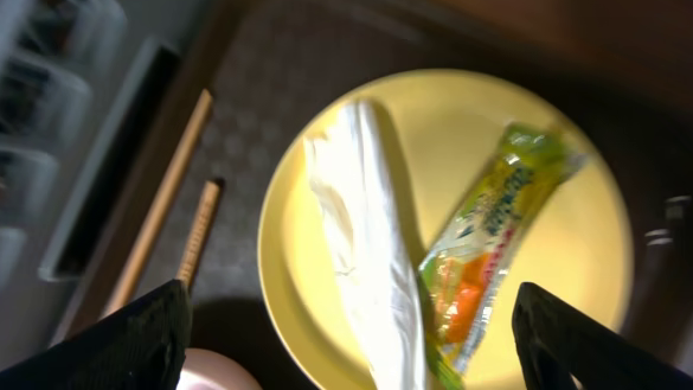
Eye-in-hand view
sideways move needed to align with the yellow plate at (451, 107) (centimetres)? 5.6 centimetres right
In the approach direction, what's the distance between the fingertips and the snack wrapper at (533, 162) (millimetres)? 109 millimetres
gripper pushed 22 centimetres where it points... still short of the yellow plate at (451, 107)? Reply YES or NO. NO
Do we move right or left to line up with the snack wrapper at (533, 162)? Right
